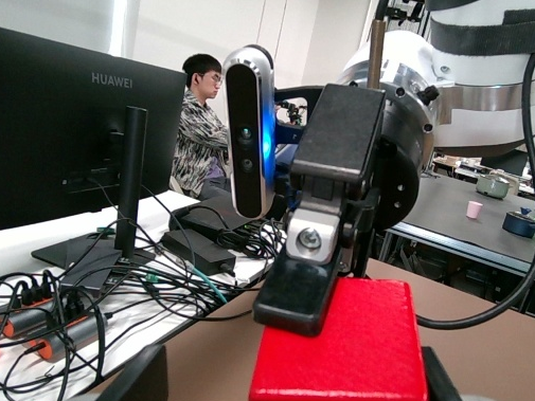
How far must the fingertips go to be at the red block at [345, 387]? Use a full sentence. Answer: From the fingertips, the distance to the red block at [345, 387] comes to 1.6 inches.
